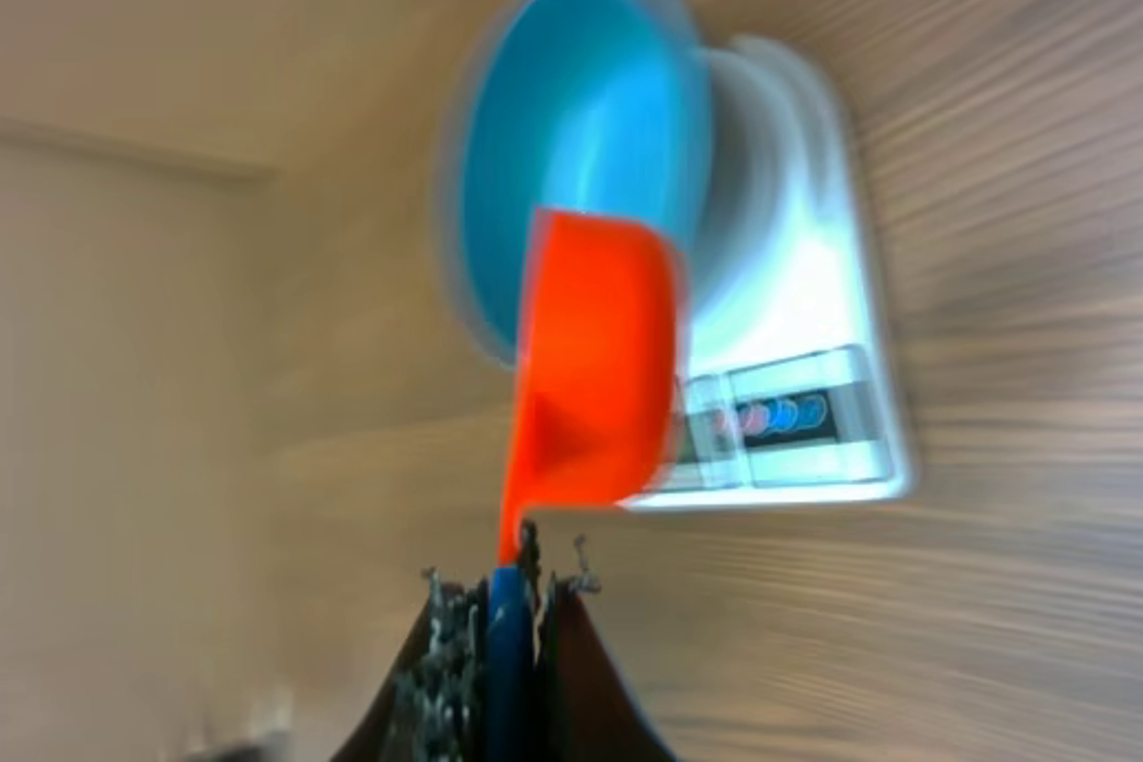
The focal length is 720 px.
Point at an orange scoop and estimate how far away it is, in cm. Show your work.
Position in the image: (595, 368)
Edge pixels: (582, 504), (611, 219)
Apparent size = sqrt((611 - 582)**2 + (504 - 219)**2) = 286 px
Real size ~ 5.0 cm
Depth = focal length * real size / apparent size = 720 * 5.0 / 286 = 12.6 cm
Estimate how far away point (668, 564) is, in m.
0.389
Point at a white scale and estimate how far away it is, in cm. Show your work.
Position in the image: (791, 417)
Edge pixels: (745, 38), (769, 502)
Apparent size = sqrt((769 - 745)**2 + (502 - 38)**2) = 465 px
Real size ~ 20.6 cm
Depth = focal length * real size / apparent size = 720 * 20.6 / 465 = 31.9 cm
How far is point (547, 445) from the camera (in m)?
0.114
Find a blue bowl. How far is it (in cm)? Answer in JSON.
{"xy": [586, 133], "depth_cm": 36.9}
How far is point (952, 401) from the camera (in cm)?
27.2
